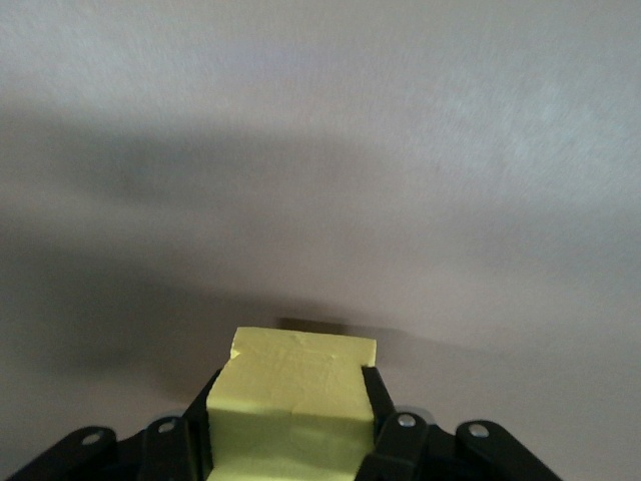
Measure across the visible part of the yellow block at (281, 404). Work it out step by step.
Real size ≈ 5.2 cm
Opposite edges: (207, 404), (369, 404)
Size in pixels = 369 - 207 = 162 px
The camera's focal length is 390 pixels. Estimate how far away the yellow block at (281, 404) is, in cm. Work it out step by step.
Depth = focal length × real size / size in pixels = 390 × 5.2 / 162 = 12.5 cm
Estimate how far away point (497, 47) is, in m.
0.16
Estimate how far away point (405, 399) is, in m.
0.21
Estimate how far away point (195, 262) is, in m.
0.20
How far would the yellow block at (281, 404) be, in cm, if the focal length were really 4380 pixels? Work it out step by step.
Depth = focal length × real size / size in pixels = 4380 × 5.2 / 162 = 140.6 cm
